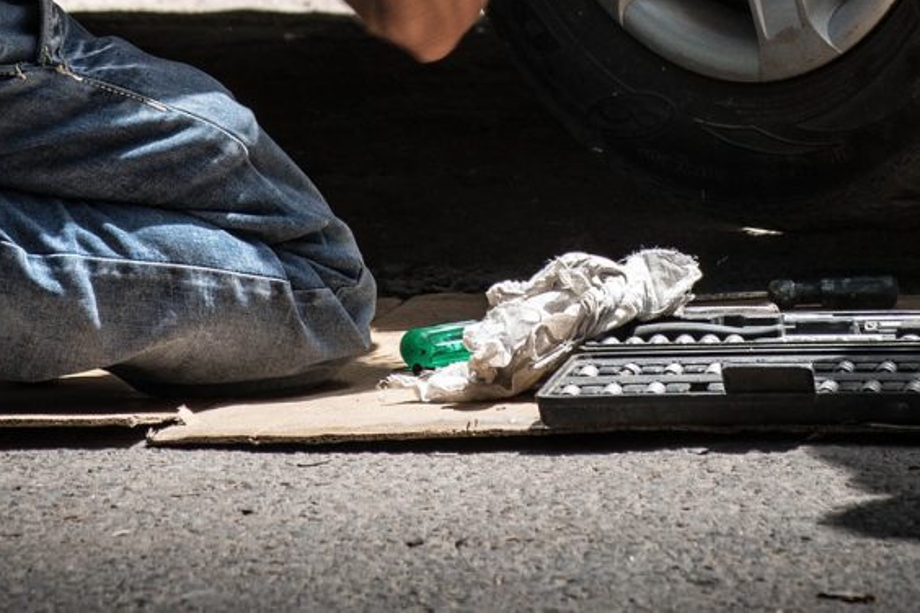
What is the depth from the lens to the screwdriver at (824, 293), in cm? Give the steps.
Edge pixels: (768, 295), (898, 293)
Physical span parallel to the image plane ≈ 13.5 cm
Span in the image = √((898 − 768)² + (295 − 293)²) = 130 px
Focal length ≈ 4440 px
Distance from the camera = focal length × physical span / span in the image = 4440 × 13.5 / 130 = 461.1 cm
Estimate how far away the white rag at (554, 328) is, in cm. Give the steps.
Edge pixels: (411, 396), (680, 251)
Physical span parallel to the image plane ≈ 30.0 cm
Span in the image = √((680 − 411)² + (396 − 251)²) = 306 px
Distance from the camera = focal length × physical span / span in the image = 4440 × 30.0 / 306 = 435.3 cm
